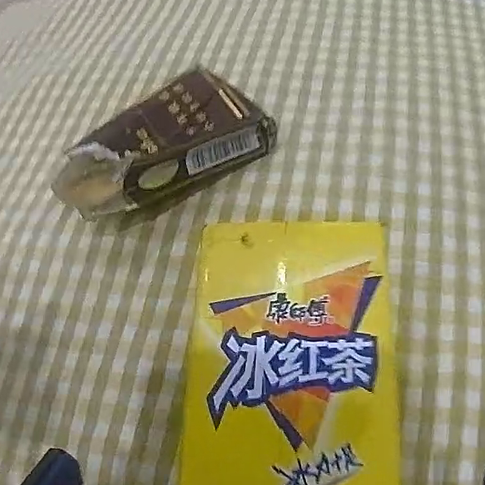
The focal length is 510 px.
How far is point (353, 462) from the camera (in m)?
0.117
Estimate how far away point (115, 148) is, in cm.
18.3
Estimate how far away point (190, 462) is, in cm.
11.9
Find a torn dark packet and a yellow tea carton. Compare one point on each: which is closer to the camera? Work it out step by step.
Torn dark packet: at (164, 147), depth ≈ 18.4 cm
Yellow tea carton: at (293, 455), depth ≈ 11.9 cm
Depths: 11.9 < 18.4
Answer: yellow tea carton
